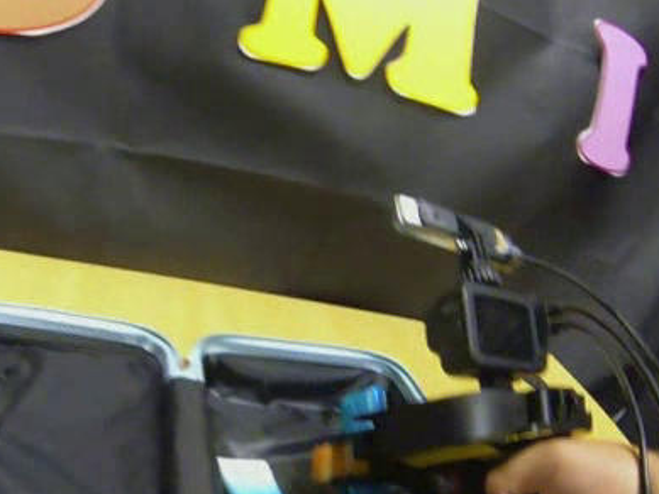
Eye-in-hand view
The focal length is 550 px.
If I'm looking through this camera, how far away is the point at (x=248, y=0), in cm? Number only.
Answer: 62
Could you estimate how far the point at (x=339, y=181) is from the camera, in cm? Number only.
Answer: 73
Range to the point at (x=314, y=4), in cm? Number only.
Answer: 64
